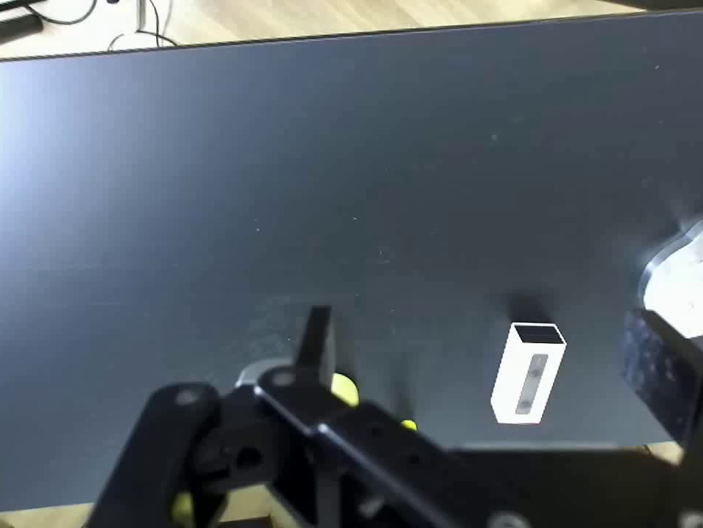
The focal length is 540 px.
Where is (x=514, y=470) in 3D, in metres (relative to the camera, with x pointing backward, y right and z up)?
(-0.089, 0.027, -0.035)

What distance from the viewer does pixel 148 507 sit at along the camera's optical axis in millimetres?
82

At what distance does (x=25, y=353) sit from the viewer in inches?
29.60

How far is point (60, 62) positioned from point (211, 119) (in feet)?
0.505

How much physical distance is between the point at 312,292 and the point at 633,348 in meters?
0.588

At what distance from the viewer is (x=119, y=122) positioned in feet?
1.961

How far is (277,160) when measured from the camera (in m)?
0.627

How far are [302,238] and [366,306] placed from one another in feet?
0.443

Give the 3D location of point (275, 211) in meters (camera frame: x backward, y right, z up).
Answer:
(-0.660, -0.092, 0.064)

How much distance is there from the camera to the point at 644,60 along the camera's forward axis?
58.6 cm

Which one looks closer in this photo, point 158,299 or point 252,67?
point 252,67

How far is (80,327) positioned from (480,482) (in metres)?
0.761

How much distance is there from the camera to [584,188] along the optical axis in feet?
2.178

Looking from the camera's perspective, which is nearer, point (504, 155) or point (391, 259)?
point (504, 155)

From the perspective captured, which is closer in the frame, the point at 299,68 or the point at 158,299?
the point at 299,68

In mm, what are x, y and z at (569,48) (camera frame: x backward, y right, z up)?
(-576, 238, 236)

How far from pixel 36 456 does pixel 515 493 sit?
96.4 centimetres

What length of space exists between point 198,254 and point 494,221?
0.378 m

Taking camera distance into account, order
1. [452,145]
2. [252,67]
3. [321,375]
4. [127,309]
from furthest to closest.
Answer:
[127,309], [452,145], [252,67], [321,375]

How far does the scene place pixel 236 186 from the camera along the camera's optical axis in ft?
2.104

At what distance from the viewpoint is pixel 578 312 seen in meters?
0.765

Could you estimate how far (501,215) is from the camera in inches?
26.68

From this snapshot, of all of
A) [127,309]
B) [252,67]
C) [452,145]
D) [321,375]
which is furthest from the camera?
[127,309]
